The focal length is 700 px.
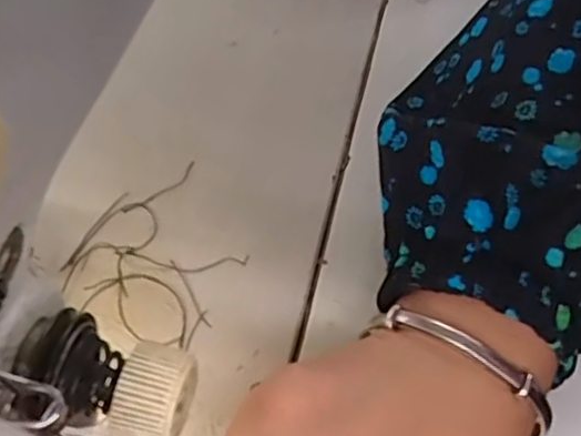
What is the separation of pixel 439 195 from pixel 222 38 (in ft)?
0.486

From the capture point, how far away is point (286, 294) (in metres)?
0.282

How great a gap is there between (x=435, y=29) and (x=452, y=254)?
163 millimetres

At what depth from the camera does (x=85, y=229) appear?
291 mm

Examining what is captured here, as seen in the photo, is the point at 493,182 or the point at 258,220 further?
the point at 258,220

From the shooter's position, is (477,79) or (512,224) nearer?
(512,224)

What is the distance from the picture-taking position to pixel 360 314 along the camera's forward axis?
10.96 inches

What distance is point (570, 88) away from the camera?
245 mm

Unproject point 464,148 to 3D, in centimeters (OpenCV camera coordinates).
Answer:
(5.7, -2.3, 23.0)

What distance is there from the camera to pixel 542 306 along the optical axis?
8.50 inches

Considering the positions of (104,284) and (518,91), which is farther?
(104,284)

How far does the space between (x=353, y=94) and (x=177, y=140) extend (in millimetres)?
84

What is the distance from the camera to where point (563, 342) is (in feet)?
0.714

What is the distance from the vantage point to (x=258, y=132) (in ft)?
1.037

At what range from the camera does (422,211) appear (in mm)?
241

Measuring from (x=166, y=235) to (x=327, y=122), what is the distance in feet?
0.294

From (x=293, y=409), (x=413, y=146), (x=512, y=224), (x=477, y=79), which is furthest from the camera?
(x=477, y=79)

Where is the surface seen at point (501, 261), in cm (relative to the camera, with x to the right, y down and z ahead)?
(6.7, 1.4, 22.2)

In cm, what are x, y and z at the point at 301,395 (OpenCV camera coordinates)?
(0.3, 4.8, 19.3)

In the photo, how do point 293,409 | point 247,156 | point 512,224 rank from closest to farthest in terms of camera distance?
point 293,409 < point 512,224 < point 247,156

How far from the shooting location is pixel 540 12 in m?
0.263

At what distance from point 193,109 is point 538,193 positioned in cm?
16.2

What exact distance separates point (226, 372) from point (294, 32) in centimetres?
16.6
